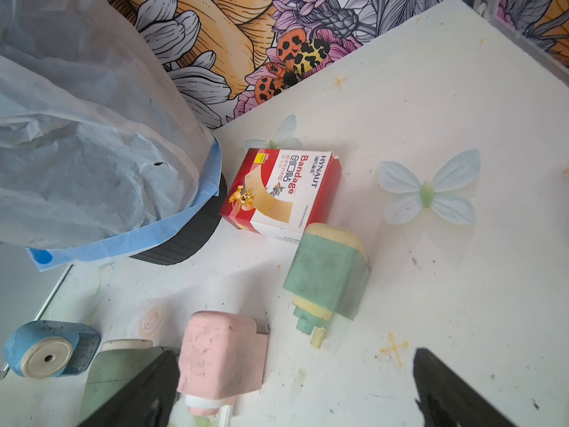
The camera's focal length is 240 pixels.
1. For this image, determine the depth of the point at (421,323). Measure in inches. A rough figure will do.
8 in
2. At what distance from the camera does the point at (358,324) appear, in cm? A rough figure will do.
23 cm
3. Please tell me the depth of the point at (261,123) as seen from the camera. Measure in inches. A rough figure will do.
17 in
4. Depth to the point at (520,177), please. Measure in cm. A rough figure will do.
22 cm
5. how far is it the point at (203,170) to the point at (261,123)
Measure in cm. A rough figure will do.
16 cm
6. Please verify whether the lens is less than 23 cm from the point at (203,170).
no
